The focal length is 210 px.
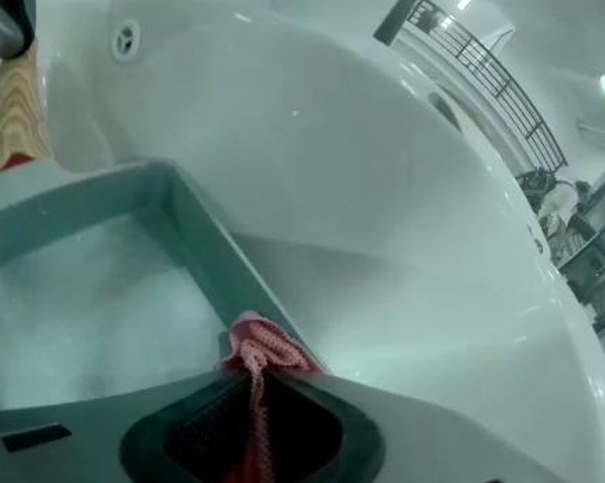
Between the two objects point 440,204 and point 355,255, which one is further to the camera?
point 355,255

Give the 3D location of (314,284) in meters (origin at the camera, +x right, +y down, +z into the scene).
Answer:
(0.007, 0.024, 0.119)

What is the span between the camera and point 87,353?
5.4cm

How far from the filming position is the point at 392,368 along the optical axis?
5.05 inches

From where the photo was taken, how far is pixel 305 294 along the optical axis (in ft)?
0.404

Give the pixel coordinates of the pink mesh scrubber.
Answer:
[262, 352]

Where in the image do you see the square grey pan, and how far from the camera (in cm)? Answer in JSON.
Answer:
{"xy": [67, 305], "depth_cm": 5.7}

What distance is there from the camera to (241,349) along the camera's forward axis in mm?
106

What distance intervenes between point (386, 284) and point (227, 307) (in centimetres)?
8.7

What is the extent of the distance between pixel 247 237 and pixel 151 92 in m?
0.101

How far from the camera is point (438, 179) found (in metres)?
0.081

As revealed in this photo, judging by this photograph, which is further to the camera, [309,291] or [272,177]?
[309,291]

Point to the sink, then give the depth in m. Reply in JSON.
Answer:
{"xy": [400, 187], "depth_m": 0.087}

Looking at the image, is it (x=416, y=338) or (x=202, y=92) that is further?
(x=416, y=338)

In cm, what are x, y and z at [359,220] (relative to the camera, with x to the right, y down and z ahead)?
(2.6, -1.0, 9.7)

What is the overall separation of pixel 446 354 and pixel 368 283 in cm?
6.9

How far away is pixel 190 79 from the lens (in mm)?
80

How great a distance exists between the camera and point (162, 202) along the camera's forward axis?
0.112m

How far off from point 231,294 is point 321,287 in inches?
2.00

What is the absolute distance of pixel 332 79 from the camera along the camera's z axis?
73mm
